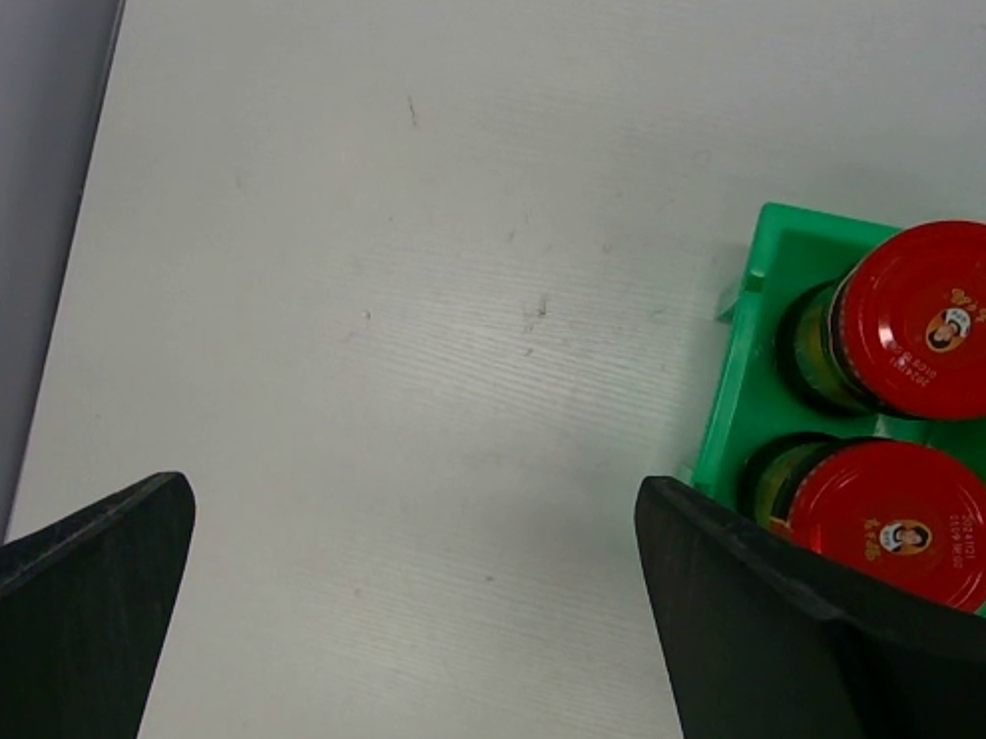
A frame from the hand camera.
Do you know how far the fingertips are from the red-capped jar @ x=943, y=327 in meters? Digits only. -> 0.20
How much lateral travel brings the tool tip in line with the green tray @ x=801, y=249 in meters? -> right 0.15
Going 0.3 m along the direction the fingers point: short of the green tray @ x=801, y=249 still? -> No
